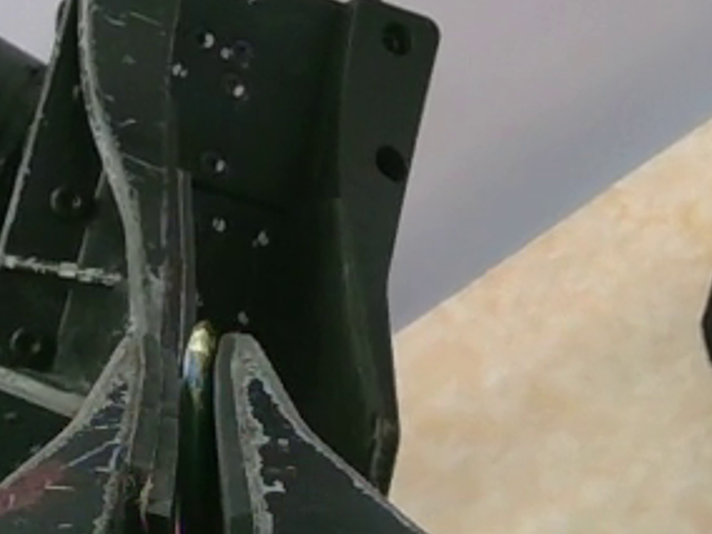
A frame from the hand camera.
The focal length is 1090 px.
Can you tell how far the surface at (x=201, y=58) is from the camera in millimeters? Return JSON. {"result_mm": 223}
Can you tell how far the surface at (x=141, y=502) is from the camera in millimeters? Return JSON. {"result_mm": 91}
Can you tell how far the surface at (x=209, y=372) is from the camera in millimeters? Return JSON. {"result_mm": 127}
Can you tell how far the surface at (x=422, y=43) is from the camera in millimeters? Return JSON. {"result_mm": 238}
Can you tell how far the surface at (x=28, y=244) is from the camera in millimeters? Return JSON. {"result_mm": 211}
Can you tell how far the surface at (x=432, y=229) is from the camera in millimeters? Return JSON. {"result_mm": 780}
